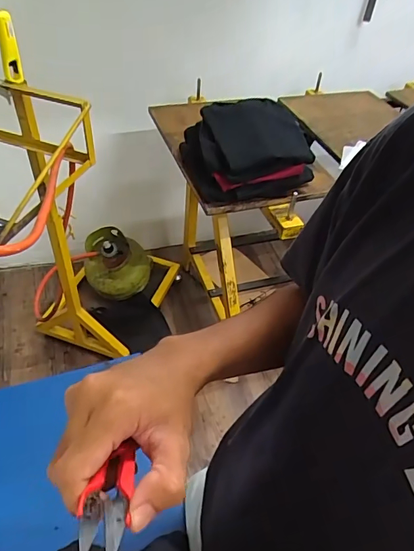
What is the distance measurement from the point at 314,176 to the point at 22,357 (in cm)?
128.3

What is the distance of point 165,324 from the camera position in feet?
5.86

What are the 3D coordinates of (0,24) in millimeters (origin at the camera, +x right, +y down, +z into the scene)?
(-406, -494, 837)

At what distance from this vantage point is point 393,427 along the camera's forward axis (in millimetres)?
249

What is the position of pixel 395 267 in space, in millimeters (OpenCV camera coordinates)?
(114, -5, 257)

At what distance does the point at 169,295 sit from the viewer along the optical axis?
1.88 meters

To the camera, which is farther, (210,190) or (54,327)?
(54,327)

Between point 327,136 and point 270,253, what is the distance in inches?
34.04

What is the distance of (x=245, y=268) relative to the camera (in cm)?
205.5

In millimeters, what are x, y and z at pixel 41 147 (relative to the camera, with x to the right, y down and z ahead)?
(-400, -309, 1031)

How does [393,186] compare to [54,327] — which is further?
[54,327]

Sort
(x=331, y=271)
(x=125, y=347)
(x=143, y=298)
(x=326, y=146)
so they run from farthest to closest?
1. (x=143, y=298)
2. (x=125, y=347)
3. (x=326, y=146)
4. (x=331, y=271)

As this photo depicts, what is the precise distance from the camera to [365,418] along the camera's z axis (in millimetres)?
268

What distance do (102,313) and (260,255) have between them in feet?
2.91

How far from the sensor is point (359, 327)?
10.79 inches

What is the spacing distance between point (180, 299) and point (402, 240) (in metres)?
1.69

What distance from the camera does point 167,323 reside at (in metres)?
1.80

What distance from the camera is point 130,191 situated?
1.92 m

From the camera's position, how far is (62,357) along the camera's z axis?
169.4 cm

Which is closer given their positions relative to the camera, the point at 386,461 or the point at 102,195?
the point at 386,461

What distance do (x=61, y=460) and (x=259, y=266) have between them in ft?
6.33

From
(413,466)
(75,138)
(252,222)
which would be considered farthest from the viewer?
(252,222)

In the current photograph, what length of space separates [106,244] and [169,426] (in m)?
1.37
